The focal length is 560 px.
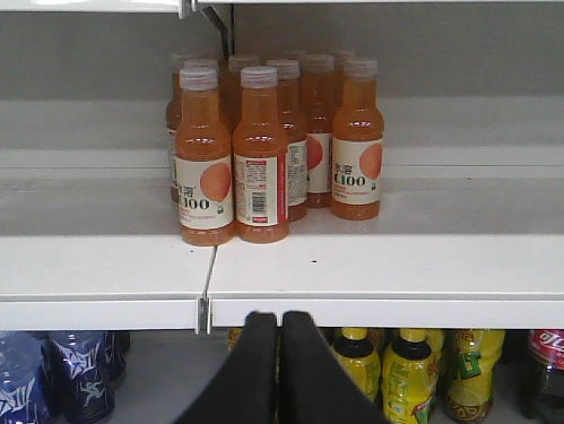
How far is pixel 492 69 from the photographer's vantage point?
0.799m

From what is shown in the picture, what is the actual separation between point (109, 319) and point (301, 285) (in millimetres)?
193

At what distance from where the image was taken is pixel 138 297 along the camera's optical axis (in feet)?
1.809

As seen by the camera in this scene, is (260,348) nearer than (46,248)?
Yes

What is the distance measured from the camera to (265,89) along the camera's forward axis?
59.9 centimetres

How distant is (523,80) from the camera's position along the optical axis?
80.4 cm

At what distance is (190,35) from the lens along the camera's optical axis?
2.570ft

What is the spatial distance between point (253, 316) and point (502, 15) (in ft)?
2.562

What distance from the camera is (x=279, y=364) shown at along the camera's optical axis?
98 millimetres

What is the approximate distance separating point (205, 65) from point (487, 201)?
1.392ft

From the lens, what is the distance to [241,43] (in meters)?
0.795

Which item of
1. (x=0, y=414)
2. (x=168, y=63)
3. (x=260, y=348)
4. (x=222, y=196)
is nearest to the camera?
(x=260, y=348)

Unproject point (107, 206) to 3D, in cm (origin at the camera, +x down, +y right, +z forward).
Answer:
(-0.7, -23.6, 75.7)

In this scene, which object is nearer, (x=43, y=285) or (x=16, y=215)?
(x=43, y=285)

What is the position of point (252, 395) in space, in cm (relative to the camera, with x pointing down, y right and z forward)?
(2.7, -0.4, 8.3)

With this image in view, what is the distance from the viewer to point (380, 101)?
2.699 ft

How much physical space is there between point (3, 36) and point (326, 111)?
0.461 m

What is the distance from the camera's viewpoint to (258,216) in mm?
640

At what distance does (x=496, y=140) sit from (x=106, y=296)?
59.9 centimetres

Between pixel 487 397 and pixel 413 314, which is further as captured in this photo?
pixel 487 397

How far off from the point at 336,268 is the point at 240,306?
0.115 m

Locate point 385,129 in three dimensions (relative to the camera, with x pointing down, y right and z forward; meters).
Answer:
(-0.123, 0.155, 0.836)

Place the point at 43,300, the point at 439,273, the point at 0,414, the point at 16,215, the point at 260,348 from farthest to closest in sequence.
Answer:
the point at 16,215 > the point at 0,414 > the point at 439,273 > the point at 43,300 > the point at 260,348
